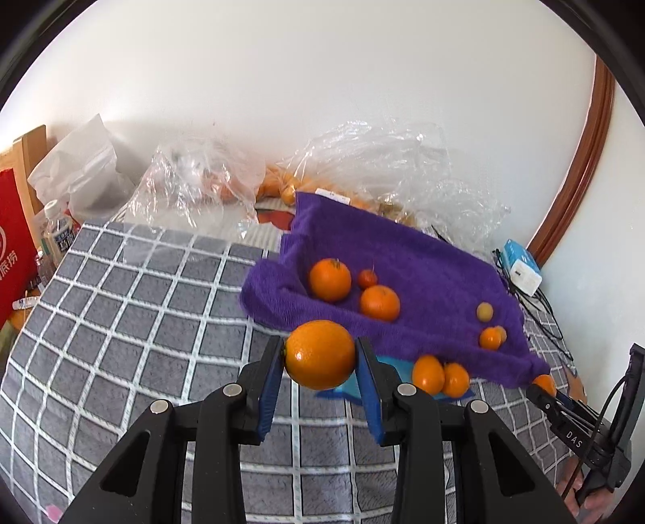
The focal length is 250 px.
How far is pixel (352, 423) from me, looking through this camera? Tell me briefly.
=> The depth is 0.169 m.
Nearer to camera: pixel (231, 355), or pixel (334, 339)? Tell me briefly.
=> That's pixel (334, 339).
what is the distance from camera to pixel (480, 267) minus the distance to pixel (142, 184)
Tell me briefly.
=> About 0.125 m further away.
Please determine how far apart pixel (231, 355) and pixel (142, 184) are. Tell me briefly.
=> That's roughly 0.242 m.
Distance of pixel (354, 351) relative to pixel (480, 267)? Tell me briefly.
=> It comes to 0.369 m.
Depth reading at pixel (395, 385)? Tell me briefly.
=> 0.077 m, roughly.
How much is the distance from pixel (334, 339) to pixel (352, 423)? Tell me briefly.
=> My estimate is 0.107 m.
